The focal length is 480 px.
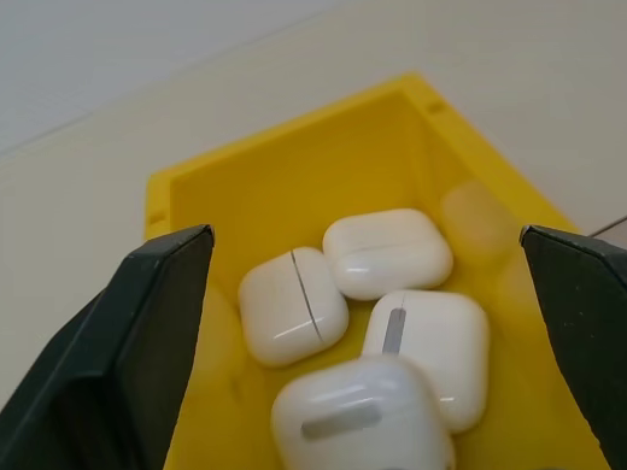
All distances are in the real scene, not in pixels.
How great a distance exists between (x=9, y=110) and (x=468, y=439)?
46.0 centimetres

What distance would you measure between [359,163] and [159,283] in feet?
0.440

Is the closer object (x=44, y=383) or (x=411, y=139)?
(x=44, y=383)

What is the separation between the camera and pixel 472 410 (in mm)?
144

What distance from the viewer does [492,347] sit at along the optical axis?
16.6 cm

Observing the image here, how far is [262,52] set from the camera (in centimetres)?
44.7

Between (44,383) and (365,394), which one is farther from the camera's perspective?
(365,394)

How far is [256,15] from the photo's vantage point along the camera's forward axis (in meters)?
0.442

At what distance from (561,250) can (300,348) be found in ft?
0.373

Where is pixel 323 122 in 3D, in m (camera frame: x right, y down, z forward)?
(0.004, -0.044, 0.182)

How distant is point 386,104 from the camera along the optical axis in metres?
0.181

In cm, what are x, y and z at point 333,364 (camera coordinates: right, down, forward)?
(0.8, 5.0, 18.5)

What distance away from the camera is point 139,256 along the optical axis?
0.252 ft

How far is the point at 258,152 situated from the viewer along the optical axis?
0.183 metres

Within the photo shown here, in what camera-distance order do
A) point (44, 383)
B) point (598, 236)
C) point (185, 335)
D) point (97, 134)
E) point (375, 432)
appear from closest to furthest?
1. point (44, 383)
2. point (185, 335)
3. point (375, 432)
4. point (598, 236)
5. point (97, 134)

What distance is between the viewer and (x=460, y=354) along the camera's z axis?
0.152 m

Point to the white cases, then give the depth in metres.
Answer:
(361,426), 0.137 metres

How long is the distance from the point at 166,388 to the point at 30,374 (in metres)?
0.019
